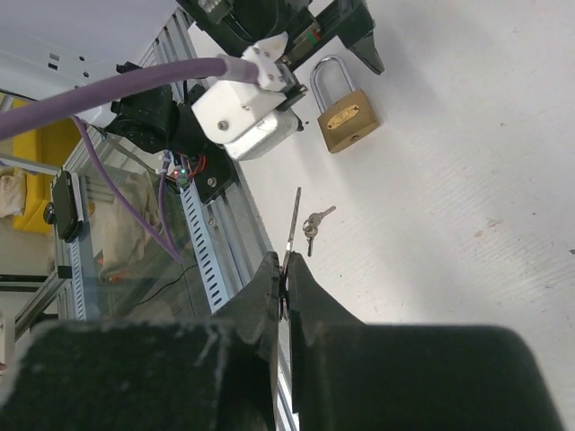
Q: Less than 11 in from the camera: is that where the point at x=367, y=76 is?
A: No
Q: Camera-wise, the point at x=528, y=182 or the point at x=53, y=127, which is closer?
A: point at x=528, y=182
Q: How far is the point at x=319, y=166 from where the picture was taken in inches? Roughly is fine. Leave out the unit.
A: 15
Q: What depth would a depth sensor at the camera report for the point at x=514, y=415 in inches? Roughly is fine. Leave out the unit.
A: 1
Q: How far into the scene is the point at x=323, y=236, counting from the camera in inches? Roughly is fine. Leave out the unit.
A: 14
